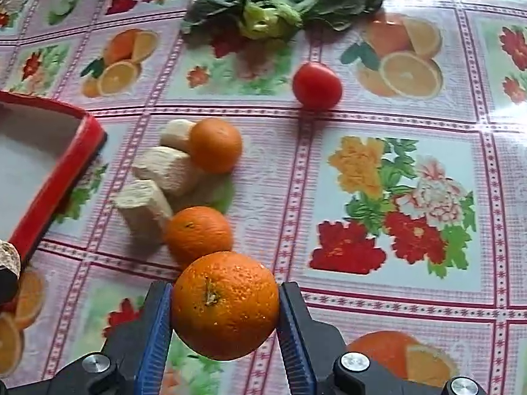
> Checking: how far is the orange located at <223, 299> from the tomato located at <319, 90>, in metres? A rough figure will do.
0.17
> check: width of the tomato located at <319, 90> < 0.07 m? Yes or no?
yes
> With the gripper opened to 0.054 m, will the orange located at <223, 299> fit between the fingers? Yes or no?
yes
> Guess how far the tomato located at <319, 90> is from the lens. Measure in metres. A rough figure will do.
0.23
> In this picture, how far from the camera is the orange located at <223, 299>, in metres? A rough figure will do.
0.10
